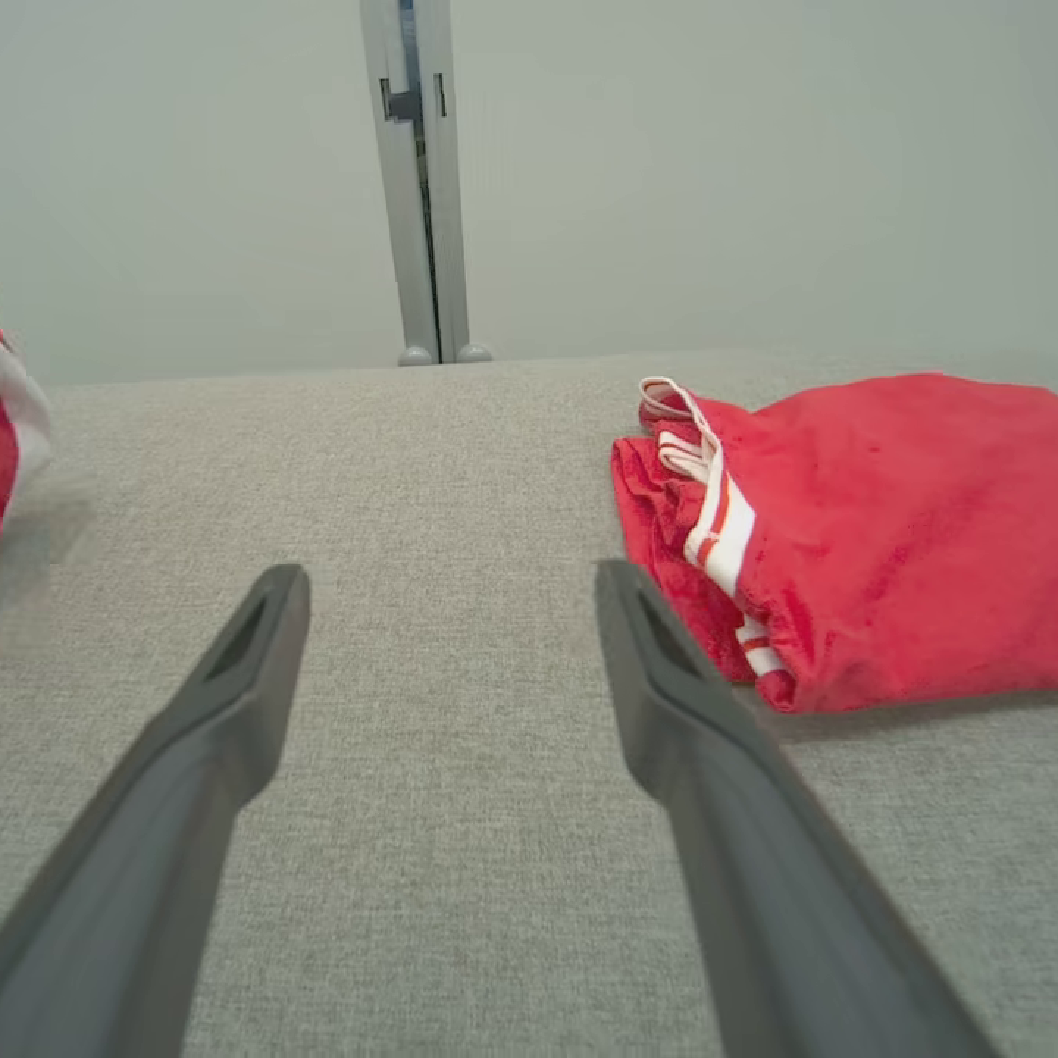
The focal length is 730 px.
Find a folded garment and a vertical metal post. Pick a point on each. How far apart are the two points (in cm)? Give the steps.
Folded garment: pixel (954, 529), depth ≈ 23.8 cm
Vertical metal post: pixel (419, 177), depth ≈ 73.5 cm
Offset in the image plane ≈ 39.8 cm
Depth offset = 73.5 − 23.8 = 49.7 cm
Total distance = √(offset in the image plane² + depth offset²) = √(39.8² + 49.7²) = 63.7 cm
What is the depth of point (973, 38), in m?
0.611
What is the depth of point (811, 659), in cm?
19.6
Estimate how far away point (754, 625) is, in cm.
21.8
